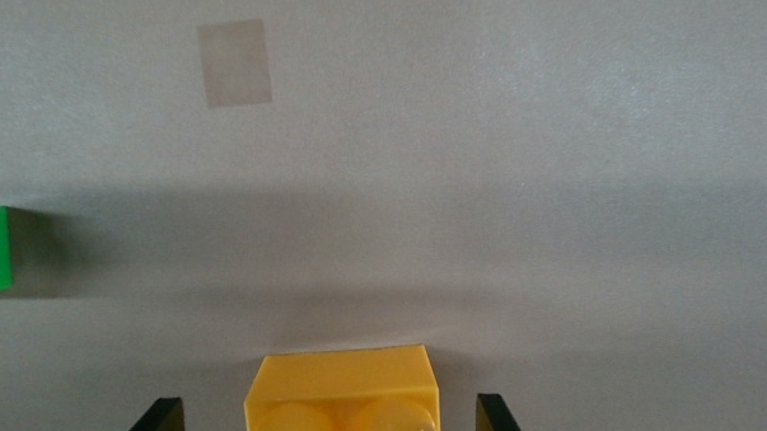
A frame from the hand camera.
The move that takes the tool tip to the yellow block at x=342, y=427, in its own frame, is 0.4 centimeters right, 0.4 centimeters down and 0.8 centimeters back.
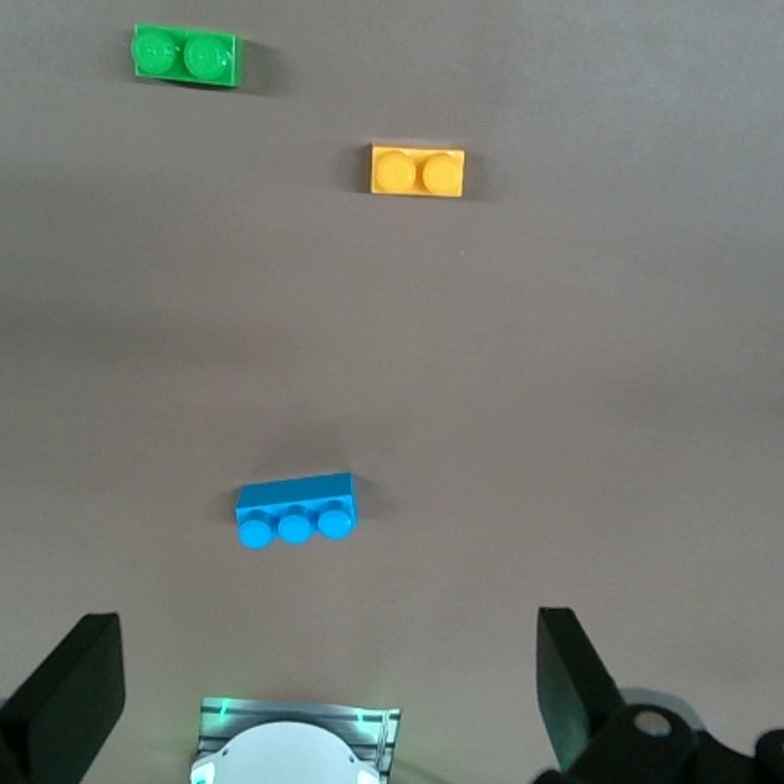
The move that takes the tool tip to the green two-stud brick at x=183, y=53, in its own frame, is 11.2 centimeters left, 22.8 centimeters up and 29.2 centimeters forward.
